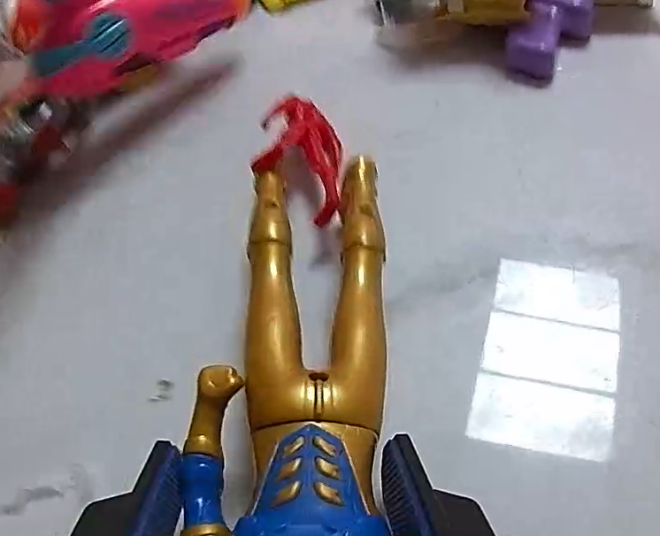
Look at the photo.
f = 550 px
[request] Depth of the point at [525, 3] from the viewer?
a) 23 centimeters
b) 40 centimeters
[reply] a
[request] Report the point-to-point distance between the point at [525, 3] and the point at [435, 31].
a) 2 centimeters
b) 5 centimeters
c) 3 centimeters
d) 9 centimeters
[reply] b
[request] Need to know if the point at [435, 31] is further from the camera than the point at [448, 519].
a) No
b) Yes
[reply] b
[request] Give the depth of the point at [511, 111] relative to the camera.
a) 22 centimeters
b) 45 centimeters
[reply] a
[request] depth from camera for the point at [403, 470]
a) 5 centimeters
b) 10 centimeters
[reply] b
